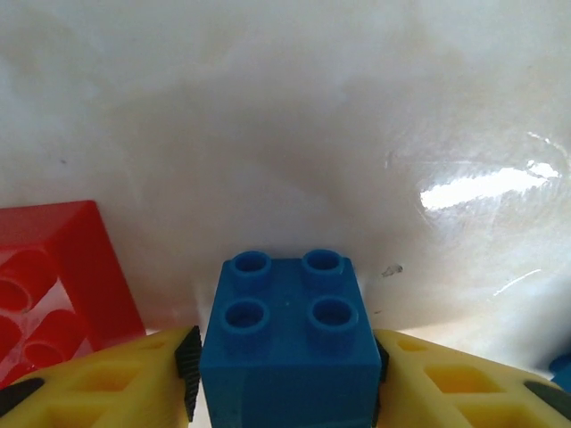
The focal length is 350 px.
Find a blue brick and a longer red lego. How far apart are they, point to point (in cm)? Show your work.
Blue brick: pixel (290, 360), depth ≈ 6.3 cm
Longer red lego: pixel (66, 300), depth ≈ 7.1 cm
Offset across the image ≈ 4.6 cm
Depth offset = 7.1 - 6.3 = 0.8 cm
Straight-line distance = sqrt(offset across the image^2 + depth offset^2) = sqrt(4.6^2 + 0.8^2) = 4.7 cm
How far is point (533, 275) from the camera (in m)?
0.089
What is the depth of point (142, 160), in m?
0.076
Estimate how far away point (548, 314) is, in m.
0.096
